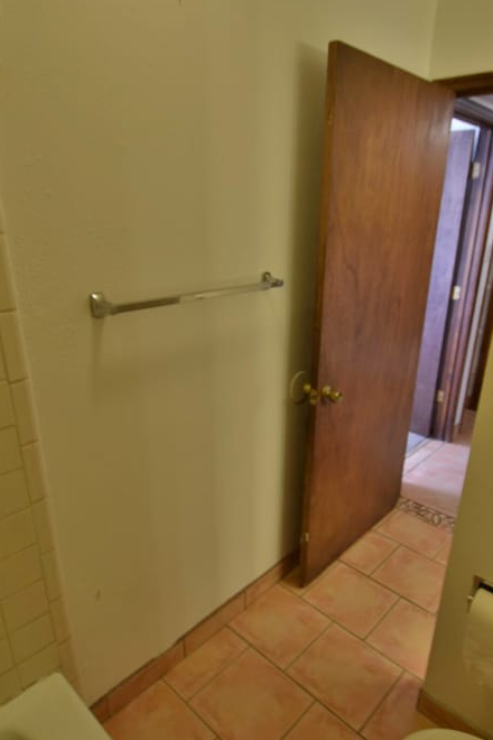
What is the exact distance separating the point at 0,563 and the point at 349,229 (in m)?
1.35

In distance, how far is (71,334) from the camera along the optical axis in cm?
110

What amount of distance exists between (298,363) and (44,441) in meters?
0.95

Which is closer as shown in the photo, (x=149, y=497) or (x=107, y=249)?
(x=107, y=249)

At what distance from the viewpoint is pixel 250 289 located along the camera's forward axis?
4.69ft

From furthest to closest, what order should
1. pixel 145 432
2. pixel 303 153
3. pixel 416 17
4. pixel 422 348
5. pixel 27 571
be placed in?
1. pixel 422 348
2. pixel 416 17
3. pixel 303 153
4. pixel 145 432
5. pixel 27 571

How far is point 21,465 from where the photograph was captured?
3.31ft

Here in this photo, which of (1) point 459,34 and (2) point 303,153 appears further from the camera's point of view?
(1) point 459,34

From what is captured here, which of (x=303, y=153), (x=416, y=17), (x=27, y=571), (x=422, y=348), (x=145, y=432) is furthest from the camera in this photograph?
(x=422, y=348)

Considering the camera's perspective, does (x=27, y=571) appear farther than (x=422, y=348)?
No

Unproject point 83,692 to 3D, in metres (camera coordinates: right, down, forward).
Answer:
(-0.45, 0.90, 1.34)

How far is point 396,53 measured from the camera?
1.82 meters

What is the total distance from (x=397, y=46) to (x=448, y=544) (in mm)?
2066

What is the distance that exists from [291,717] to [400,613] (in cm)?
60

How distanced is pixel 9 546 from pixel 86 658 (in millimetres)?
526

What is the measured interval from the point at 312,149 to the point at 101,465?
1168 millimetres

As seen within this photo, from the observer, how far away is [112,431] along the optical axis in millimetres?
1229

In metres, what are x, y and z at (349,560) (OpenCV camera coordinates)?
(0.45, 0.84, 2.11)

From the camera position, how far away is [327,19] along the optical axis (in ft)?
4.98

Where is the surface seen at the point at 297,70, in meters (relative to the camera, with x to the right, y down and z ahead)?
(0.15, -0.87, 1.47)

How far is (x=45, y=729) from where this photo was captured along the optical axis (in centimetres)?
100

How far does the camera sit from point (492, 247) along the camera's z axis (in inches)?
121

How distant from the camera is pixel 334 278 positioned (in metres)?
1.62
